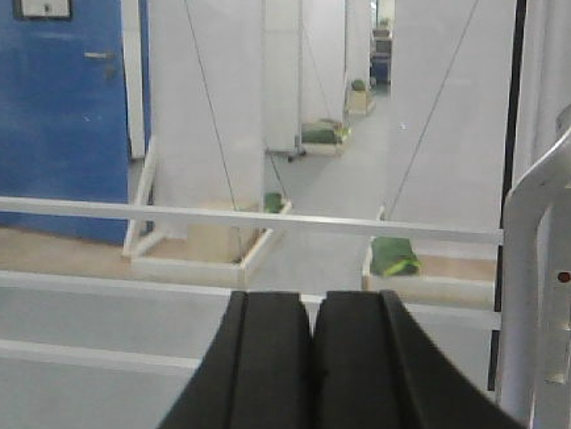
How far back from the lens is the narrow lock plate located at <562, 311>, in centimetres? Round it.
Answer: Somewhere near 48 centimetres.
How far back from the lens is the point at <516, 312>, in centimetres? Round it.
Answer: Somewhere near 44 centimetres.
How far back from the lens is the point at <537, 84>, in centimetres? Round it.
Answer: Somewhere near 45 centimetres.
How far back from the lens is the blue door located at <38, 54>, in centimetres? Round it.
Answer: Somewhere near 53 centimetres.
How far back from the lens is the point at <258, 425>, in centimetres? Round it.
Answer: Somewhere near 8 centimetres.
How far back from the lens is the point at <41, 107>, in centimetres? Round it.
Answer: Somewhere near 54 centimetres.
